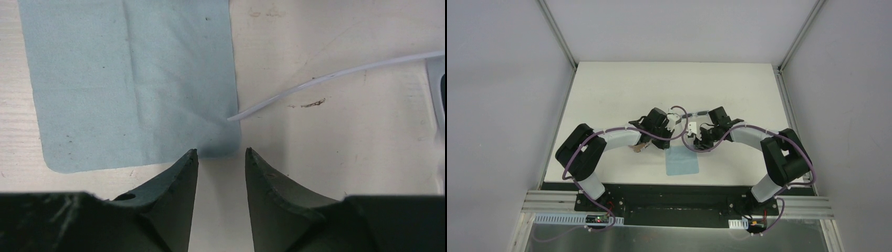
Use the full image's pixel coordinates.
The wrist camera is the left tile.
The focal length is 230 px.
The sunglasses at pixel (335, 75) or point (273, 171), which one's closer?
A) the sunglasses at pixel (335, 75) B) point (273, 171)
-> B)
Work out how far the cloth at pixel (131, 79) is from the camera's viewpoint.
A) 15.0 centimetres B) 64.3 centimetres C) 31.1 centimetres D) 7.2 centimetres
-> A)
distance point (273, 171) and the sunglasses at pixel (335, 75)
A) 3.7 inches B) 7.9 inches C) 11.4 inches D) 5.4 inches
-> A)
